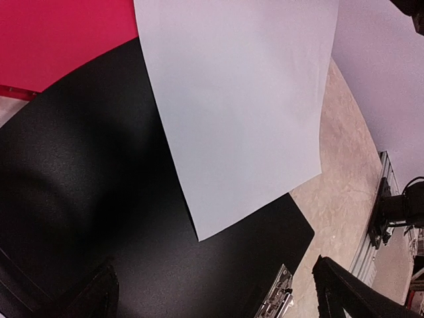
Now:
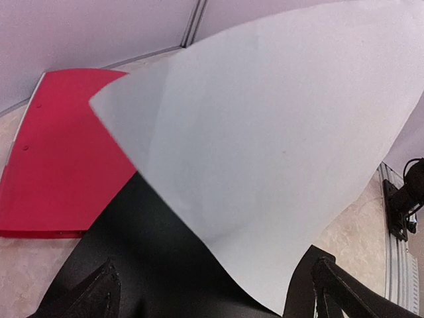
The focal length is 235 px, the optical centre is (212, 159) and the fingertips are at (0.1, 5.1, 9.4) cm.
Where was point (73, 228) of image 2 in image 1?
[27, 87]
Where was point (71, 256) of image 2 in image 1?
[6, 125]
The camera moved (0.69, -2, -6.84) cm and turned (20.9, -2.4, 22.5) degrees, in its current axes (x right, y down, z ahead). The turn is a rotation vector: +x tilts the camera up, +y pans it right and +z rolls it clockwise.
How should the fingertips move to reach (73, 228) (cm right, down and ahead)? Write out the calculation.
Same point in image 1: (27, 87)
Lens distortion: too large to triangulate
Estimated depth ≈ 20.5 cm
Right of the camera ≈ -14.3 cm
Down from the camera ≈ 7.1 cm
From the fingertips = (right, down, depth) - fingertips = (-14.3, 7.1, 20.5) - (0.1, 5.1, 9.4) = (-14.4, 2.0, 11.1) cm
Between the fingers? no
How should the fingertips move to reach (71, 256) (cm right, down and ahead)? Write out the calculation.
Same point in image 1: (6, 125)
Lens distortion: too large to triangulate
Estimated depth ≈ 18.6 cm
Right of the camera ≈ -13.7 cm
Down from the camera ≈ 9.5 cm
From the fingertips = (right, down, depth) - fingertips = (-13.7, 9.5, 18.6) - (0.1, 5.1, 9.4) = (-13.8, 4.4, 9.2) cm
Between the fingers? no
